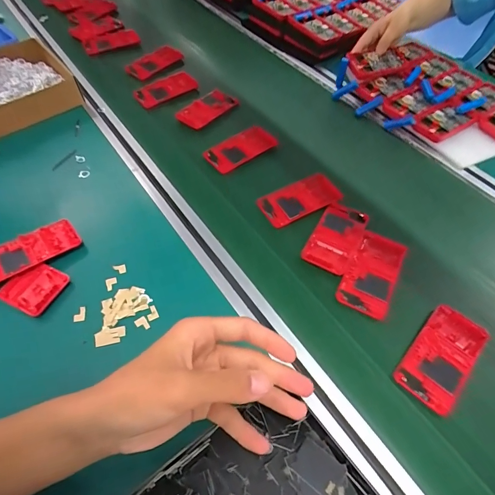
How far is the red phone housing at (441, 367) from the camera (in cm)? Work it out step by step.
Opposite edges: (470, 319), (418, 400)
True size ≈ 11.0 cm
Size in the image = sqrt((470 - 418)^2 + (400 - 319)^2) = 96 px
Focal length ≈ 350 px
Distance = focal length * true size / size in the image = 350 * 11.0 / 96 = 40.1 cm
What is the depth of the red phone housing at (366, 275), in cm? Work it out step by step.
Opposite edges: (389, 238), (357, 311)
True size ≈ 10.5 cm
Size in the image = sqrt((389 - 357)^2 + (311 - 238)^2) = 80 px
Distance = focal length * true size / size in the image = 350 * 10.5 / 80 = 45.9 cm
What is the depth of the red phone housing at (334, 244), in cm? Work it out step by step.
Opposite edges: (352, 208), (319, 267)
True size ≈ 9.6 cm
Size in the image = sqrt((352 - 319)^2 + (267 - 208)^2) = 68 px
Distance = focal length * true size / size in the image = 350 * 9.6 / 68 = 49.4 cm
